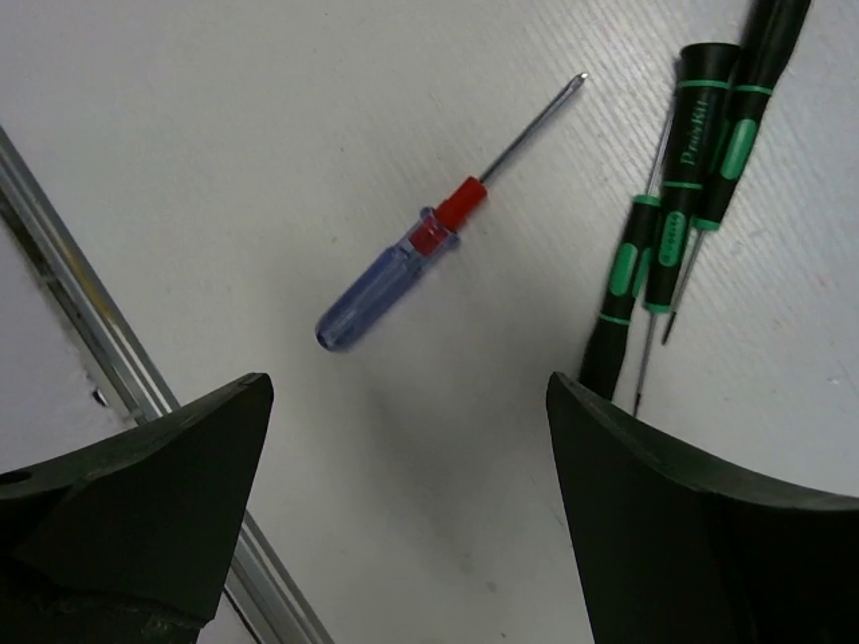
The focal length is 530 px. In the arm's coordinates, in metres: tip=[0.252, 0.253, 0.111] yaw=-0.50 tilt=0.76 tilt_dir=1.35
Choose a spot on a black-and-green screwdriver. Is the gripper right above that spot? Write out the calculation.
Black-and-green screwdriver: pixel (746, 99)
Spot straight below the gripper: (470, 333)
Offset right in the picture ≈ 0.100 m
Offset up in the picture ≈ 0.091 m
Picture right, in the arm's axes = (cos(yaw), sin(yaw)) = (cos(-0.50), sin(-0.50)) = (0.878, -0.479)
Picture up, in the arm's axes = (-sin(yaw), cos(yaw)) = (0.479, 0.878)
Move = offset right × picture right + offset up × picture up = 0.100 × (0.878, -0.479) + 0.091 × (0.479, 0.878) = (0.131, 0.032) m
New position = tip + move = (0.252, 0.253) + (0.131, 0.032) = (0.383, 0.285) m
Length of the move = √(0.131² + 0.032²) = 0.135 m
Lined up (within 0.02 m)? 0.135 ≥ 0.02, so no
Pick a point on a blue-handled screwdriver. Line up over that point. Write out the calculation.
Blue-handled screwdriver: pixel (400, 264)
Spot straight below the gripper: (470, 333)
Offset right in the picture ≈ -0.029 m
Offset up in the picture ≈ 0.031 m
Picture right, in the arm's axes = (cos(yaw), sin(yaw)) = (cos(-0.50), sin(-0.50)) = (0.878, -0.479)
Picture up, in the arm's axes = (-sin(yaw), cos(yaw)) = (0.479, 0.878)
Move = offset right × picture right + offset up × picture up = -0.029 × (0.878, -0.479) + 0.031 × (0.479, 0.878) = (-0.011, 0.041) m
New position = tip + move = (0.252, 0.253) + (-0.011, 0.041) = (0.241, 0.294) m
Length of the move = √((-0.011)² + 0.041²) = 0.042 m
Lined up before the move (within 0.02 m)? 0.042 ≥ 0.02, so no
